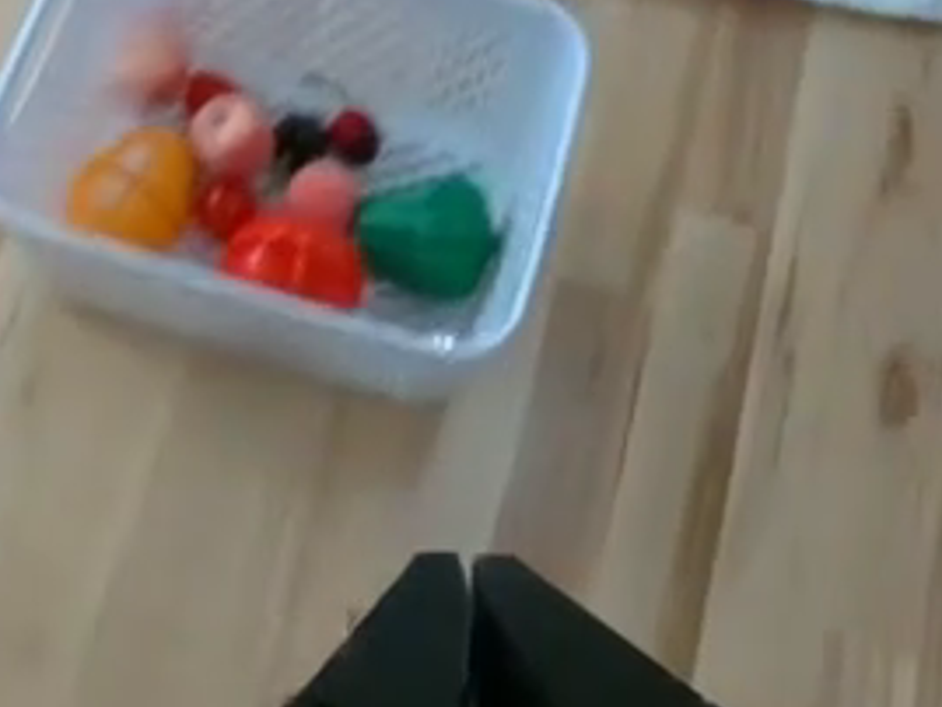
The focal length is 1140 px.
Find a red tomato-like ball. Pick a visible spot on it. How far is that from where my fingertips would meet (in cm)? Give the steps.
Where the fingertips would meet: at (487, 614), depth ≈ 11.0 cm
Red tomato-like ball: at (292, 253), depth ≈ 42.0 cm
Ahead = object depth - fingertip depth = 42.0 - 11.0 = 31.0 cm
Right of the fingertips ≈ -4.3 cm
Down from the fingertips ≈ -7.9 cm
Straight-line distance = √(ahead² + right² + down²) = √(31.0² + (-4.3)² + (-7.9)²) = 32.3 cm
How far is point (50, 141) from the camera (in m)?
0.432
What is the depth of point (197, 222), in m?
0.454
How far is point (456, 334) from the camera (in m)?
0.452
